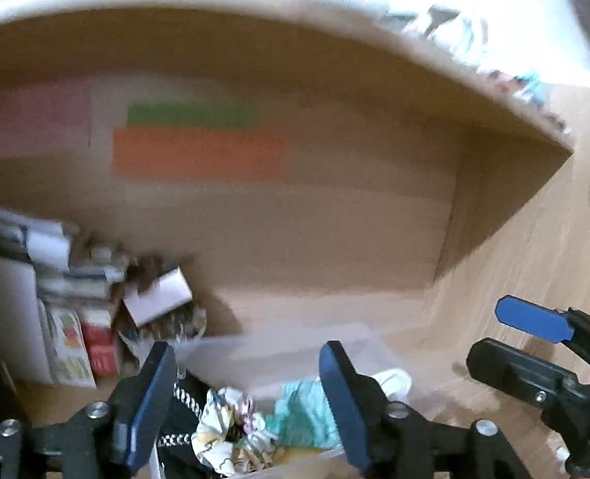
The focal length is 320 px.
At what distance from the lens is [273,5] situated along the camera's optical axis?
13.3 centimetres

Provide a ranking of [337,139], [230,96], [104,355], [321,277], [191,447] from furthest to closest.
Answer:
[321,277]
[337,139]
[230,96]
[104,355]
[191,447]

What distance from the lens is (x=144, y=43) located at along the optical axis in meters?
0.186

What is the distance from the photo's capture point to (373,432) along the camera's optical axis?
6.9 cm

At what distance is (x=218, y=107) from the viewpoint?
13.15 inches

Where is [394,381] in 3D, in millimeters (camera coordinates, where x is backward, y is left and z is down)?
(-254, -93, 123)

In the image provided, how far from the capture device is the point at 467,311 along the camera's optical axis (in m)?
0.459

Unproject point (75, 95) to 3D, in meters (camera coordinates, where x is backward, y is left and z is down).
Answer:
(-0.266, 0.234, -0.170)

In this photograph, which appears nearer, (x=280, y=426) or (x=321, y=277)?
(x=280, y=426)

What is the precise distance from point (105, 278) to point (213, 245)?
6.15 inches

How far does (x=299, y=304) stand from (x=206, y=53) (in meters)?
0.352

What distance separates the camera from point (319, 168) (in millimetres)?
403

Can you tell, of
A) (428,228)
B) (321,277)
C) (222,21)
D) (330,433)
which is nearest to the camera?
(222,21)

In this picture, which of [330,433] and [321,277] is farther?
[321,277]

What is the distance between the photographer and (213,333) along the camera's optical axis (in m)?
0.418

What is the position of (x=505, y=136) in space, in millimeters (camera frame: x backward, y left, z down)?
(-372, -312, -155)

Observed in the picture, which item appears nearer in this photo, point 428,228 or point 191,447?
point 191,447

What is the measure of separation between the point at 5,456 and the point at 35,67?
0.322 metres

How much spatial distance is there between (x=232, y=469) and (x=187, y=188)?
297mm

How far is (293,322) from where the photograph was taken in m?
0.465

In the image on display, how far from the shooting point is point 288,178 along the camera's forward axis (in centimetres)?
39.3

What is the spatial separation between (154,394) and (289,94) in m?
0.356

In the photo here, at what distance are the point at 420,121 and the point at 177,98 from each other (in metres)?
0.338
